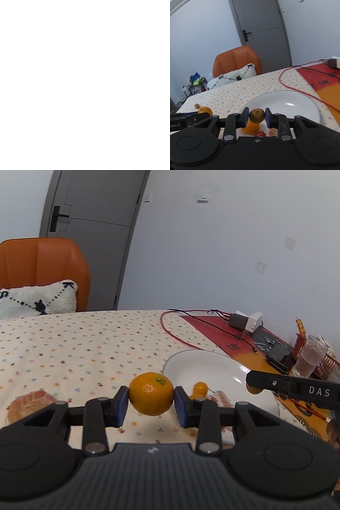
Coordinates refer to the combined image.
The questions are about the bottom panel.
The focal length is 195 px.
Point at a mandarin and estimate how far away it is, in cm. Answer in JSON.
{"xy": [151, 393], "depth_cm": 14.0}
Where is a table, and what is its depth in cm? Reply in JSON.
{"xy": [55, 337], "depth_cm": 35.1}
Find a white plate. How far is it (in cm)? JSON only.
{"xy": [209, 363], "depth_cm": 35.6}
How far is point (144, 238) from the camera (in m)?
1.553
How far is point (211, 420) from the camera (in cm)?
8.0
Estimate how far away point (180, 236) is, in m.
1.202
